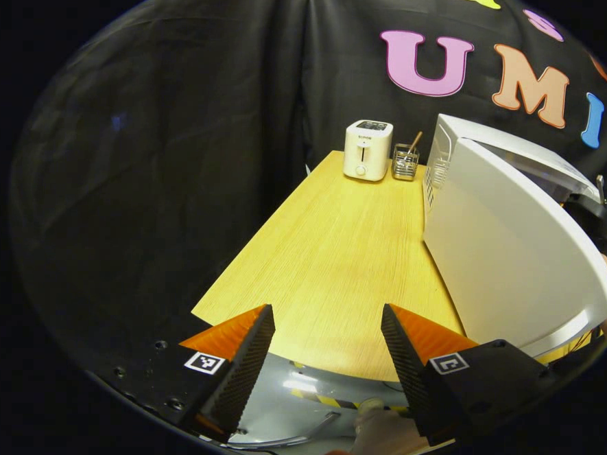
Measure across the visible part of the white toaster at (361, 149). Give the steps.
True size: about 12.2 cm
Edge pixels: (344, 148), (389, 152)
Size in pixels = sqrt((389 - 344)^2 + (152 - 148)^2) = 45 px
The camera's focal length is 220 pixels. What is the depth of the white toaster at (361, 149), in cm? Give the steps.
Distance = focal length * true size / size in pixels = 220 * 12.2 / 45 = 59.6 cm
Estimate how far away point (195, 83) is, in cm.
30.1
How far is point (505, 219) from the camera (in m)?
0.186
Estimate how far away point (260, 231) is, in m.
0.418
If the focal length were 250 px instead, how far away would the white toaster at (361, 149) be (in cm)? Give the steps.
Distance = focal length * true size / size in pixels = 250 * 12.2 / 45 = 67.8 cm
